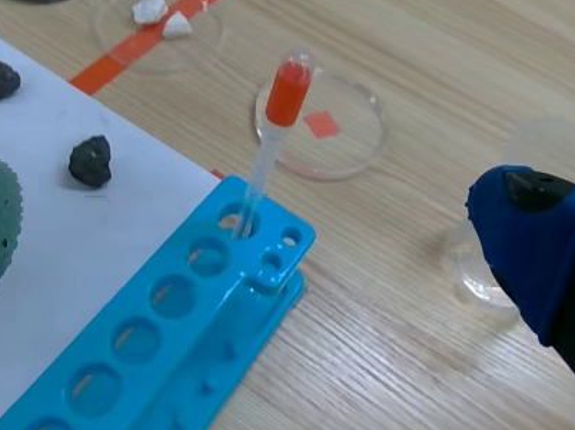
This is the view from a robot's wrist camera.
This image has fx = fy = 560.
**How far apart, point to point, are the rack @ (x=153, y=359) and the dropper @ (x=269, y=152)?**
8.9 cm.

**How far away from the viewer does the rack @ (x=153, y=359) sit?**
21.3 cm.

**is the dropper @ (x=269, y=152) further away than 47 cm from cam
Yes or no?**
No.

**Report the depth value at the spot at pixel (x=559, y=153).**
28.6 cm.

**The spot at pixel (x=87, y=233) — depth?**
31.4 cm.

